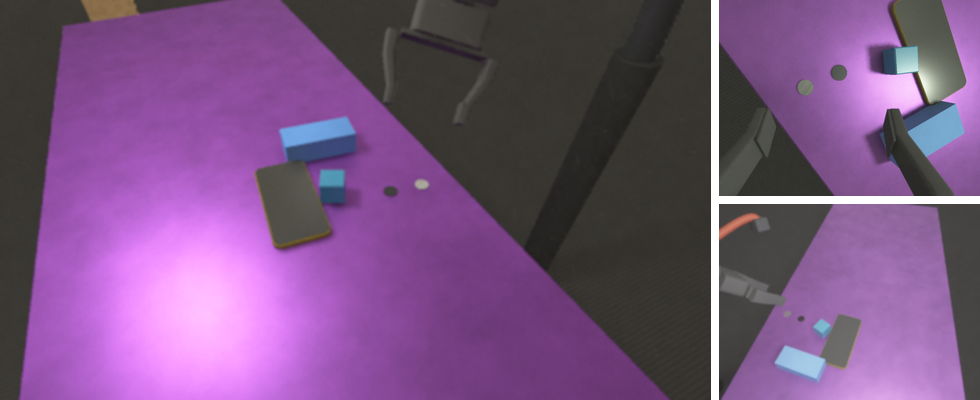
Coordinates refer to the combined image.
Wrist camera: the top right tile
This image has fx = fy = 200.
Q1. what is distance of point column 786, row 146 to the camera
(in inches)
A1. 38.9in.

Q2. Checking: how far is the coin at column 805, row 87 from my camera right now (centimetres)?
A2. 24.7cm.

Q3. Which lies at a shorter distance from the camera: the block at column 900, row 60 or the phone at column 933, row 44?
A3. The block.

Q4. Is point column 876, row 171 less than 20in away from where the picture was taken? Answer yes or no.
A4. Yes.

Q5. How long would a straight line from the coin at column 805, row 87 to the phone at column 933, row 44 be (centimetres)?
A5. 18.4cm.

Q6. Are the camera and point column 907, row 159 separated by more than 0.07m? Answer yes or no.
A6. Yes.

